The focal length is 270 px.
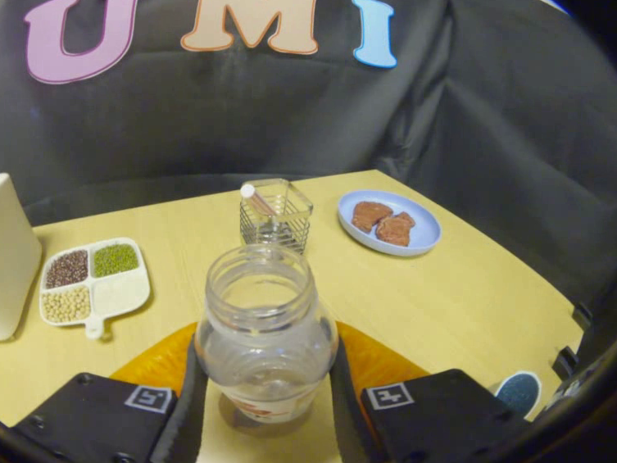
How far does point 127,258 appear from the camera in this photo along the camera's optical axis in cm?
27.7

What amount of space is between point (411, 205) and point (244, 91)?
43.9 cm

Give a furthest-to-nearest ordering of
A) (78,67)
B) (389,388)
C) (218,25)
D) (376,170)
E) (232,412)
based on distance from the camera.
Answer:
1. (376,170)
2. (218,25)
3. (78,67)
4. (232,412)
5. (389,388)

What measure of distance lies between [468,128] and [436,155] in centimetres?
19.8

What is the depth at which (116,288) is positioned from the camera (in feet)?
0.78

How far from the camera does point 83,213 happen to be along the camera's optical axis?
42.4 cm

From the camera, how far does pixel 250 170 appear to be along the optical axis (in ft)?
1.98

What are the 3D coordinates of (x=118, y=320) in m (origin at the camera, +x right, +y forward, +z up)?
(-0.195, 0.216, -0.112)

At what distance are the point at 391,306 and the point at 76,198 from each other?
61.3 cm

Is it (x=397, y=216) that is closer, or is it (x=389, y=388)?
(x=389, y=388)

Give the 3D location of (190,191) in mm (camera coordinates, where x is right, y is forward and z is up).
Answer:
(-260, 549, 102)

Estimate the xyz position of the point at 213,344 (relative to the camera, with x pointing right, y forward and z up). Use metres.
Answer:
(-0.037, 0.094, -0.053)

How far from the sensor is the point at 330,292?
32.0 centimetres

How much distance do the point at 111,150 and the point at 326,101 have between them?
51.0 centimetres

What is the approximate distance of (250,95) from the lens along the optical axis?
488 millimetres

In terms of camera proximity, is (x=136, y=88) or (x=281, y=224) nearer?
(x=281, y=224)

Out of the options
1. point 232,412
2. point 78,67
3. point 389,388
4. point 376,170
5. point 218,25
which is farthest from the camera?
point 376,170

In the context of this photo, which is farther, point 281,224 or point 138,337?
point 281,224

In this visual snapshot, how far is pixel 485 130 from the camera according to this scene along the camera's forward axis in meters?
0.78

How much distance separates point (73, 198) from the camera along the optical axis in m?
0.39

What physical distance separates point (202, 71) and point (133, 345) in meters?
0.53

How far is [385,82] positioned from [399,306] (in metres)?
0.70

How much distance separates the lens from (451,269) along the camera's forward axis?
1.350 feet
